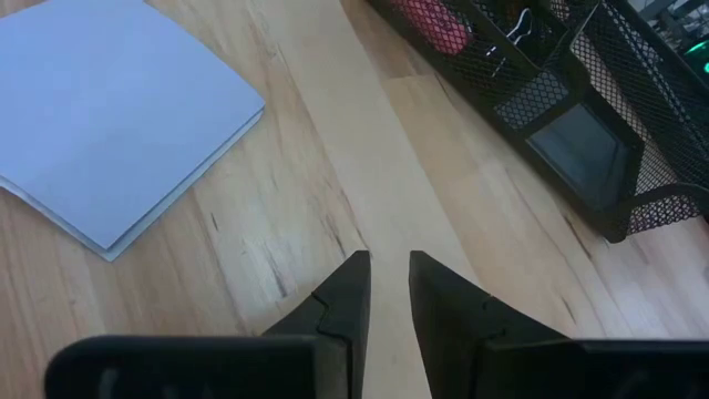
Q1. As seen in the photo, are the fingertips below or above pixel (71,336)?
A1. above

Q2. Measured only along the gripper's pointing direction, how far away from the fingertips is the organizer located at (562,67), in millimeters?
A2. 81

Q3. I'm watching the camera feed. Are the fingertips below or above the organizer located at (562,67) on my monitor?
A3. below

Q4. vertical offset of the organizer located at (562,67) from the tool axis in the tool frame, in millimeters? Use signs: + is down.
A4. -56

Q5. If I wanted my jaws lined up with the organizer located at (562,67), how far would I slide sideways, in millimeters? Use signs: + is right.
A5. 85

